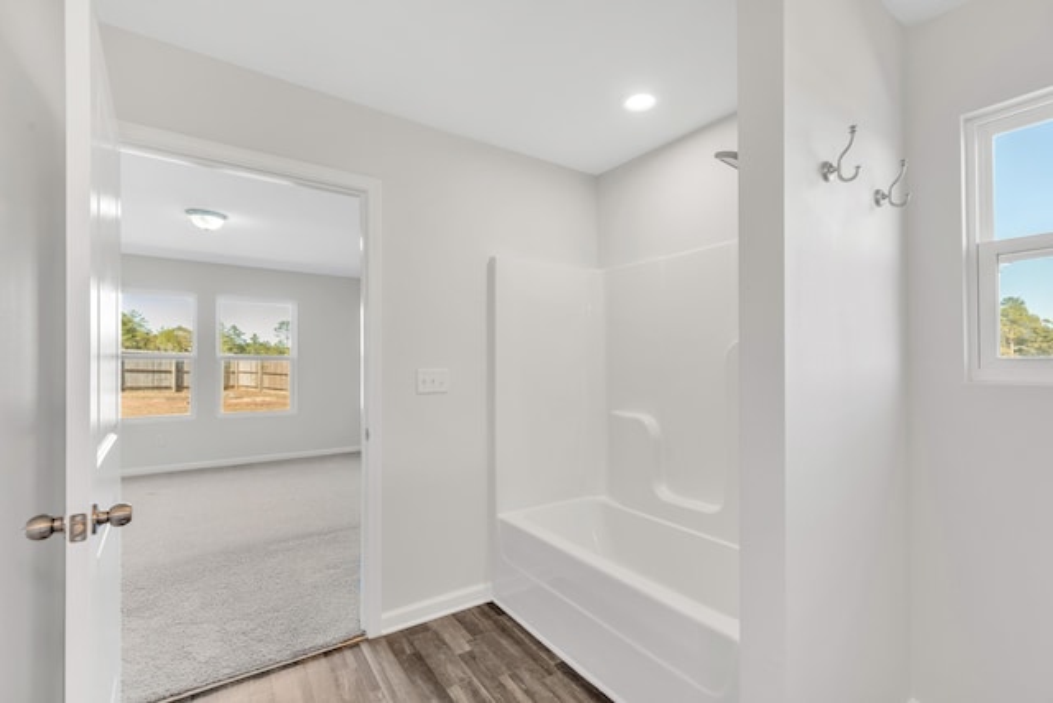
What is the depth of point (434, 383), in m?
2.365
